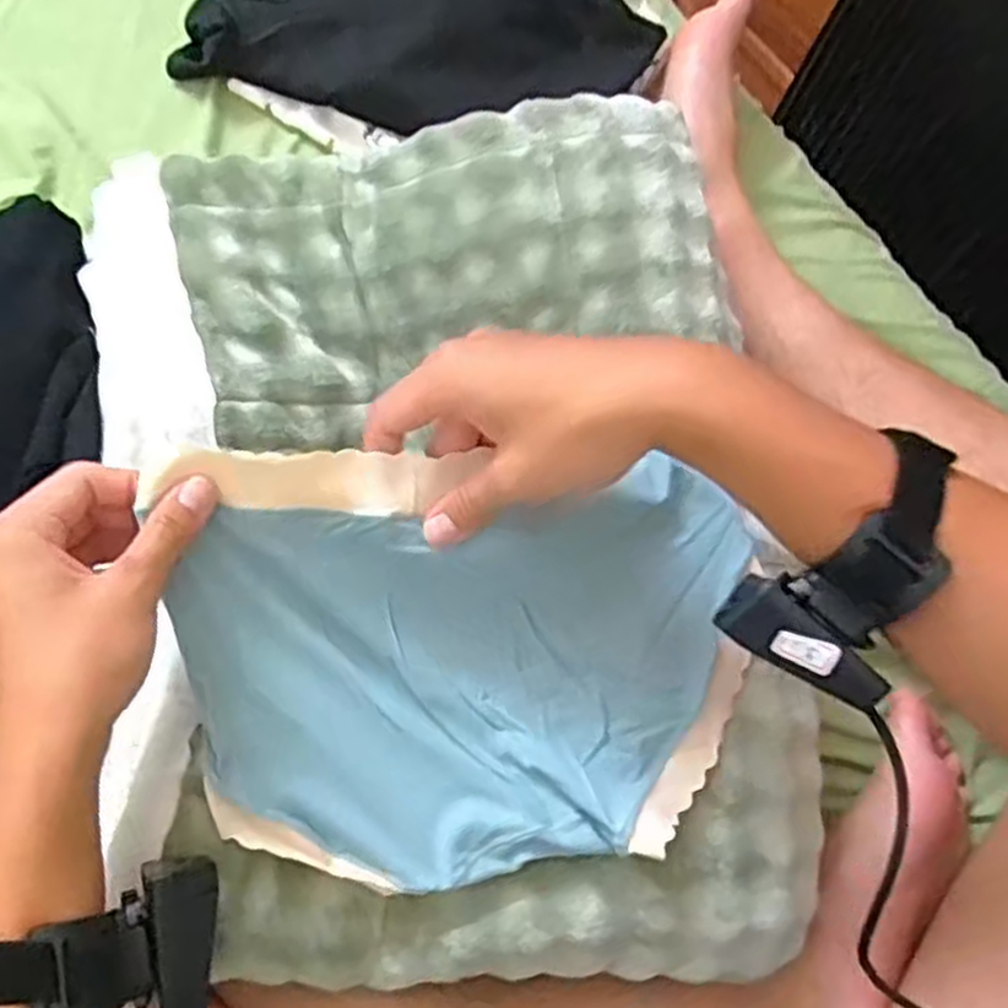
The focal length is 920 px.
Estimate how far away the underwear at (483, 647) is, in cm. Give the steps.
Edge pixels: (136, 515), (736, 515)
Real size ≈ 29.7 cm
Size in the image = 736 - 136 = 600 px
Depth = focal length · real size / size in the image = 920 · 29.7 / 600 = 45.5 cm
